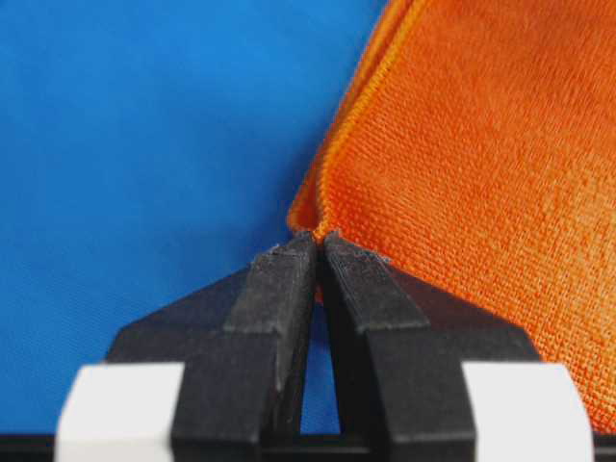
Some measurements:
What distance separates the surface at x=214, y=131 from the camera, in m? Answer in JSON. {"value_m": 0.192}
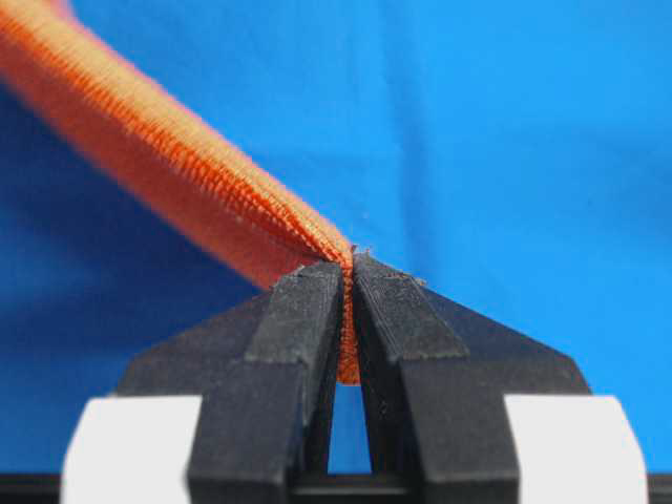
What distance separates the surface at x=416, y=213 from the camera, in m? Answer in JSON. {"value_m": 0.304}
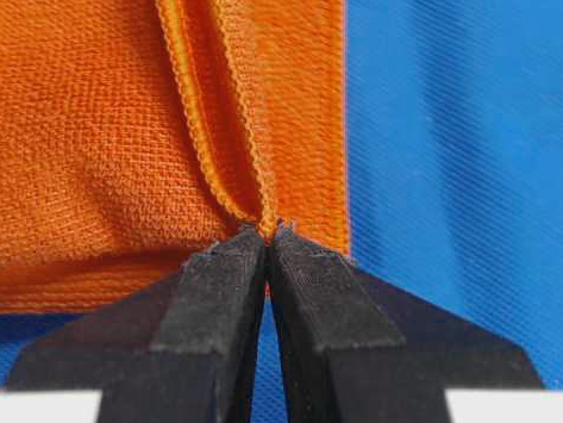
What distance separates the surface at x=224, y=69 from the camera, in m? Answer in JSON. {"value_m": 0.172}
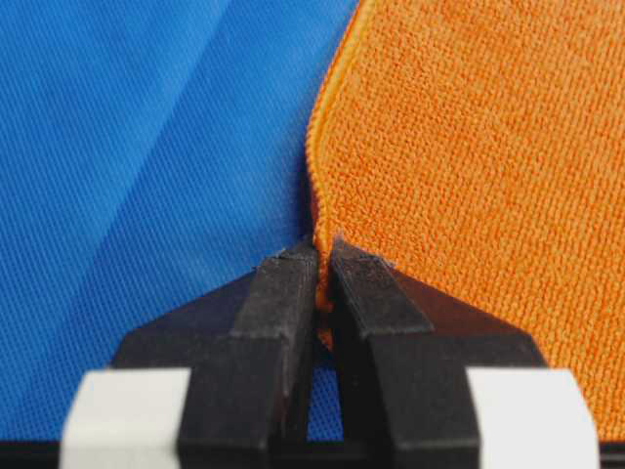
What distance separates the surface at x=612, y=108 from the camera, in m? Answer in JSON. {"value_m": 0.176}
